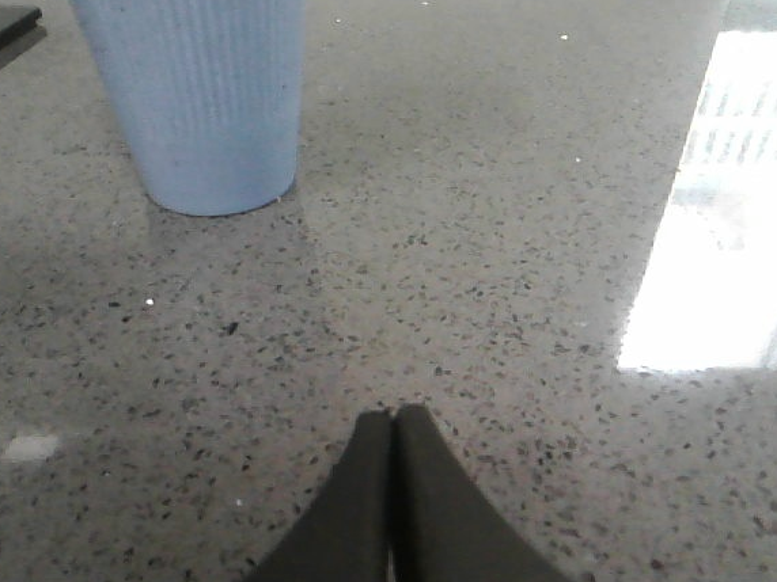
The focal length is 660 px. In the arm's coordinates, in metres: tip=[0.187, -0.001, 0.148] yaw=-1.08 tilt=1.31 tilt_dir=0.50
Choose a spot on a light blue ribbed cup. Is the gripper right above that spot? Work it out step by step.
Light blue ribbed cup: at (197, 46)
Where the gripper would land: (406, 564)
Offset right in the picture ≈ -0.055 m
Offset up in the picture ≈ 0.121 m
Picture right, in the arm's axes = (cos(yaw), sin(yaw)) = (cos(-1.08), sin(-1.08)) = (0.471, -0.882)
Picture up, in the arm's axes = (-sin(yaw), cos(yaw)) = (0.882, 0.471)
Move = offset right × picture right + offset up × picture up = -0.055 × (0.471, -0.882) + 0.121 × (0.882, 0.471) = (0.081, 0.106) m
New position = tip + move = (0.187, -0.001) + (0.081, 0.106) = (0.268, 0.105) m
Distance to move = √(0.081² + 0.106²) = 0.133 m
Lined up (within 0.02 m)? 0.133 ≥ 0.02, so no
